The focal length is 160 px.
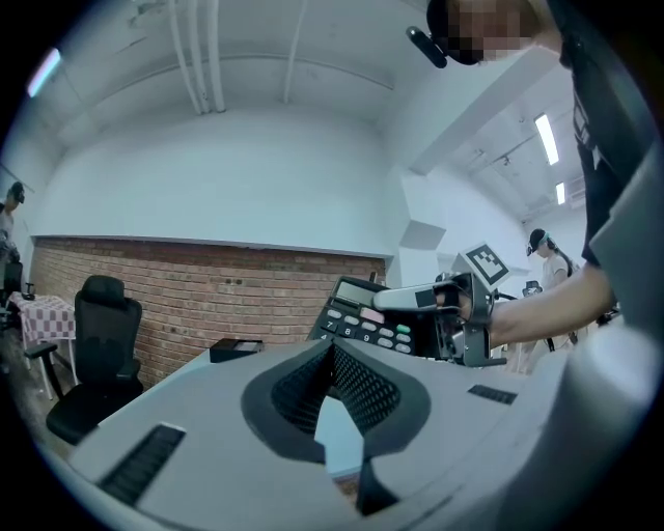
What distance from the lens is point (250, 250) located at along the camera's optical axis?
0.959m

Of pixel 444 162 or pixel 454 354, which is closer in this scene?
pixel 454 354

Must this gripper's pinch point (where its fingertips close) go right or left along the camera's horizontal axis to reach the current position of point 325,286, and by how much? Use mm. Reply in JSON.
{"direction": "left", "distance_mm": 57}

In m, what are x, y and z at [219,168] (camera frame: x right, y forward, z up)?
(-0.796, 0.863, 0.667)

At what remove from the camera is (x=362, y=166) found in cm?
122.6

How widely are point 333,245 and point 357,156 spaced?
912 millimetres

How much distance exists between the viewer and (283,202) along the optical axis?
3.120 ft

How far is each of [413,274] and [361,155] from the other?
1.139 metres

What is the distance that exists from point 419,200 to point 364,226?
458 mm

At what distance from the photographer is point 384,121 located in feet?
4.373

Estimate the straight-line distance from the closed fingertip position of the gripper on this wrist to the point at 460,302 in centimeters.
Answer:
14.7

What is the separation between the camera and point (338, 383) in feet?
0.297

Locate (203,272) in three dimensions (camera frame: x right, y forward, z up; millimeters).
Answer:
(-826, 841, -60)

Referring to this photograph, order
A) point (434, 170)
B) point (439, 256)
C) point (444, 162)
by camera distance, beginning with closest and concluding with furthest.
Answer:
point (439, 256), point (434, 170), point (444, 162)

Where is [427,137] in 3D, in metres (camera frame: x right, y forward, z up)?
(0.710, 0.870, 0.936)

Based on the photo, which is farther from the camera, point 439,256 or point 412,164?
point 439,256

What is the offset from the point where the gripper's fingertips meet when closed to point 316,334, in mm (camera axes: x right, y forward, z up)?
(-24, 45, -21)

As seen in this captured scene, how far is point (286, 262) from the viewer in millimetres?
1012

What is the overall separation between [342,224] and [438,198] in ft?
2.804

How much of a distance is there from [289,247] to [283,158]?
707 mm

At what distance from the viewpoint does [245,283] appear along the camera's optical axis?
910 mm

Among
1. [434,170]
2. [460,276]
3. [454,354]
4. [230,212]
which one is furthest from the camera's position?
[434,170]

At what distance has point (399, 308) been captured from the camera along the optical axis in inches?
6.73

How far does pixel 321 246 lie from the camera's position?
965 millimetres

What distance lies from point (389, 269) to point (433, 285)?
1.027 metres

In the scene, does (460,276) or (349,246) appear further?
(349,246)

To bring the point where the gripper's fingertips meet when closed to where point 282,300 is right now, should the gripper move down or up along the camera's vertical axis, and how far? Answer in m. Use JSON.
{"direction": "down", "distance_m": 0.185}
